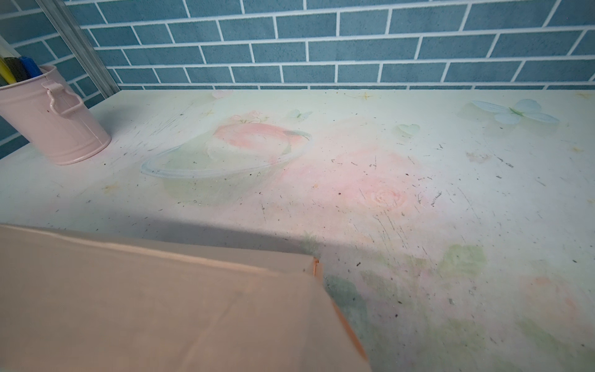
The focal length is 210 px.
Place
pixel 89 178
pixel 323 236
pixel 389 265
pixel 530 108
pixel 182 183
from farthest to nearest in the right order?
pixel 530 108
pixel 89 178
pixel 182 183
pixel 323 236
pixel 389 265

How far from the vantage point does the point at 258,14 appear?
0.431 metres

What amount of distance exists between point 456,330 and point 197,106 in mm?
556

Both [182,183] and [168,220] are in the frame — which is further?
[182,183]

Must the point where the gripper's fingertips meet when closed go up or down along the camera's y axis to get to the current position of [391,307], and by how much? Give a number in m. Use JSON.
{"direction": "down", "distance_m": 0.040}

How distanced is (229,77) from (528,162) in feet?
1.948

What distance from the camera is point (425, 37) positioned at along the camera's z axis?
40.2 centimetres

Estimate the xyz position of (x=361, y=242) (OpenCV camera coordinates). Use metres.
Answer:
(0.064, 0.049, 0.220)

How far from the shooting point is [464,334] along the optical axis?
0.528 feet

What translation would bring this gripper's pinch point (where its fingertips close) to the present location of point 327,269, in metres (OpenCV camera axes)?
(0.025, 0.018, 0.108)

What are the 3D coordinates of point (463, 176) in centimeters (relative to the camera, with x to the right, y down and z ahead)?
(21.3, -2.0, 27.4)

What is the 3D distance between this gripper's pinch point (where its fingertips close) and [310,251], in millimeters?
122

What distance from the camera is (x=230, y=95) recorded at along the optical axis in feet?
1.673

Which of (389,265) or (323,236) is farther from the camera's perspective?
(323,236)

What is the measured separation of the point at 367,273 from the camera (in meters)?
0.198

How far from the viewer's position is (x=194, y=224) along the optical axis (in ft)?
0.829

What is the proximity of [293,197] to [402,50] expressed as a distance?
0.379 metres

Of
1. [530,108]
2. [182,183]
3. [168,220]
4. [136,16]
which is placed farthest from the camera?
[136,16]

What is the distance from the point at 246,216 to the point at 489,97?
1.654ft

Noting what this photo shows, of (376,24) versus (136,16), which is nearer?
(376,24)

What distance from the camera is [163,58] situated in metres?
0.530

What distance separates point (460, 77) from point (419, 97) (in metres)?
0.099

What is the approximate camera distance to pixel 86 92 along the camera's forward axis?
553 mm

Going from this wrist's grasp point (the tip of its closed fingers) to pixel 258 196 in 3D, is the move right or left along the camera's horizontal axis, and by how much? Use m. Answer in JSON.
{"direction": "left", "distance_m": 0.055}

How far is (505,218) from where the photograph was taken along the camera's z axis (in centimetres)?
22.8

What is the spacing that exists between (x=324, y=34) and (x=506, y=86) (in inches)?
15.19

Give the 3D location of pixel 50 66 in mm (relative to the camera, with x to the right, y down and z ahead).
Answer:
(-385, -182, 324)
